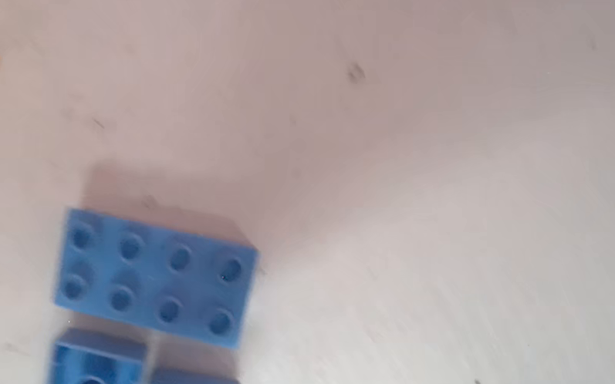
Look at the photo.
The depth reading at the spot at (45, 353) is 6.7 inches.
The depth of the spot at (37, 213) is 6.8 inches.
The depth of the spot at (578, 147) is 8.1 inches.
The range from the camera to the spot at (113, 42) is 7.0 inches.
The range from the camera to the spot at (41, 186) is 6.8 inches.
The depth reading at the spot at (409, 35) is 7.8 inches.
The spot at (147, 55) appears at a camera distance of 7.1 inches.
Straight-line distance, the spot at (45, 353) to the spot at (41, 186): 2.3 inches.
